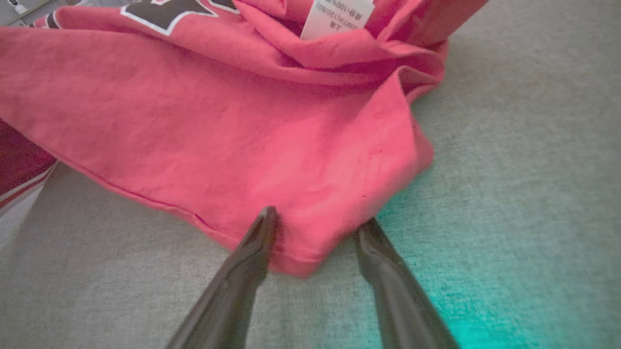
Need depth of pixel (342, 280) from the camera. -> 9.2 centimeters
how far away is pixel (571, 227) from the camera in this shot -> 8.0 centimeters
Is it pixel (318, 306) or pixel (231, 101) that's closer to the camera? -> Pixel (318, 306)
Pick the farther one: pixel (300, 304) or pixel (174, 198). -> Pixel (174, 198)
What's the distance from my viewpoint to pixel (498, 131)? -> 10.5 centimeters
